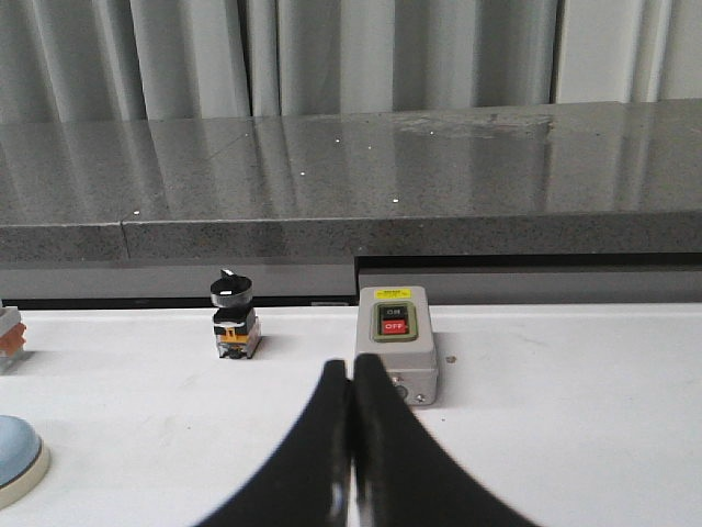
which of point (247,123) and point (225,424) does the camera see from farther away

Point (247,123)

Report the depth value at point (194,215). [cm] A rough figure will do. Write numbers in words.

Fifty-three centimetres

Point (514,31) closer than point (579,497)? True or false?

False

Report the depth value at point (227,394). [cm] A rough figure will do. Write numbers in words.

Forty-two centimetres

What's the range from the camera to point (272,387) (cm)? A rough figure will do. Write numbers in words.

Forty-three centimetres

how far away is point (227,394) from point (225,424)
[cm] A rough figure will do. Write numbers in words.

Three centimetres

